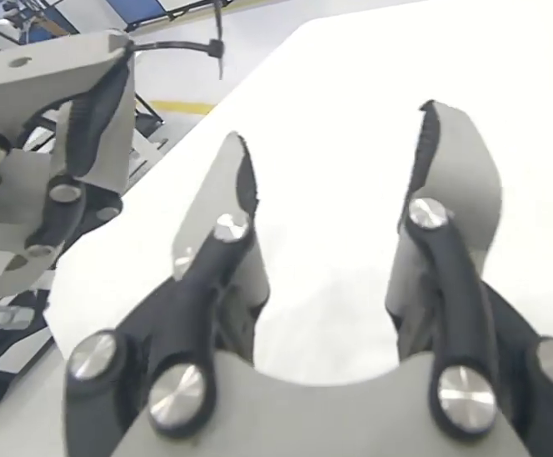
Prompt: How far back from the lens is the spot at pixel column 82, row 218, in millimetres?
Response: 167 millimetres

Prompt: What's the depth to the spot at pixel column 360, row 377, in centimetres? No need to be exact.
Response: 25 centimetres

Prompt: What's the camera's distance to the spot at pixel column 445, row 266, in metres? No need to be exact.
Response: 0.07 metres

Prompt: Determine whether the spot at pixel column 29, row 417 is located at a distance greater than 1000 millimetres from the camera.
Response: yes

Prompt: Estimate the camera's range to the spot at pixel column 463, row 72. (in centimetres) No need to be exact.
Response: 32 centimetres

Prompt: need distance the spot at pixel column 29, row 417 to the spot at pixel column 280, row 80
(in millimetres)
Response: 1515 millimetres

